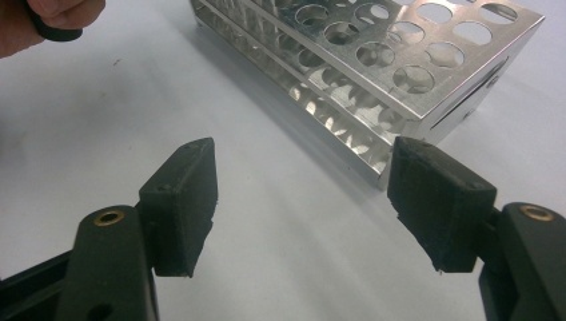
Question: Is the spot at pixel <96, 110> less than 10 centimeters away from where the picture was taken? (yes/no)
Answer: no

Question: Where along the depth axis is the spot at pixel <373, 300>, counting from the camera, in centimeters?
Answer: 15.4 centimeters

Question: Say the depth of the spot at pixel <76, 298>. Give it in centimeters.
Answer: 4.9 centimeters

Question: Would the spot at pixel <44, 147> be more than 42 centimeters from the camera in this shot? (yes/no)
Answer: no

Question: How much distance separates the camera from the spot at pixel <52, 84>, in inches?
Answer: 10.1 inches

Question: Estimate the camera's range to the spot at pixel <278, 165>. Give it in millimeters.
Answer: 201 millimeters

